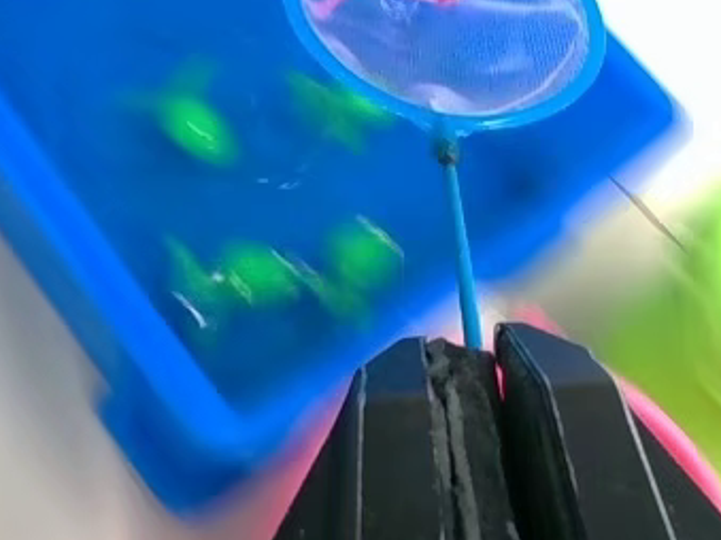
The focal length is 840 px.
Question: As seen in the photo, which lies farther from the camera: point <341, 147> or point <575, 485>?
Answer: point <341, 147>

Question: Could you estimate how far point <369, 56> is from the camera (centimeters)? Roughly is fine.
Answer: about 18 cm

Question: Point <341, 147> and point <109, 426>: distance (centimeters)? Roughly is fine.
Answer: about 12 cm

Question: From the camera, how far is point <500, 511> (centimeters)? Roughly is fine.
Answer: about 6 cm

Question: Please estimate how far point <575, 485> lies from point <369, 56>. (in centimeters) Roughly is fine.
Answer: about 13 cm

